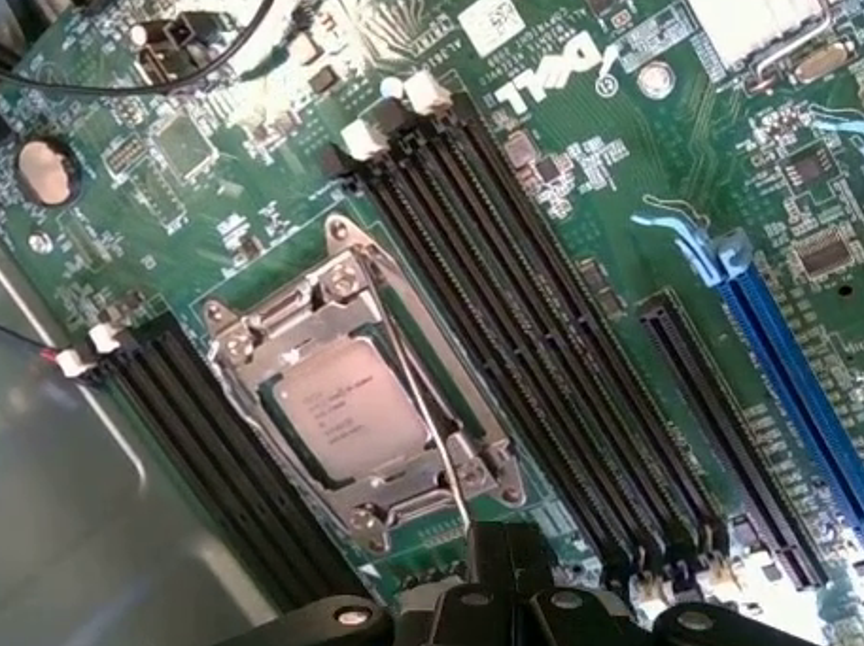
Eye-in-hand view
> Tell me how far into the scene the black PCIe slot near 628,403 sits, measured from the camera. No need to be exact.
The camera sees the black PCIe slot near 628,403 at a depth of 20 cm.
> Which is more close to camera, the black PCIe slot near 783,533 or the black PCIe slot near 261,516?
Depth-wise, of the black PCIe slot near 783,533 and the black PCIe slot near 261,516, the nearer is the black PCIe slot near 783,533.
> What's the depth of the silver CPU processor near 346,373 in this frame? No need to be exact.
The camera is separated from the silver CPU processor near 346,373 by 22 cm.
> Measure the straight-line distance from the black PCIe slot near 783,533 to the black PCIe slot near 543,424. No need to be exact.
The straight-line distance between the black PCIe slot near 783,533 and the black PCIe slot near 543,424 is 7 cm.
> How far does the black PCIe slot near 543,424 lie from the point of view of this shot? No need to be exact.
From the lens, the black PCIe slot near 543,424 is about 21 cm away.
